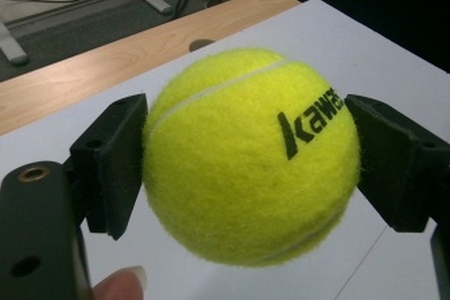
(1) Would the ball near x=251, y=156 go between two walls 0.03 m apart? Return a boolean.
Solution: false
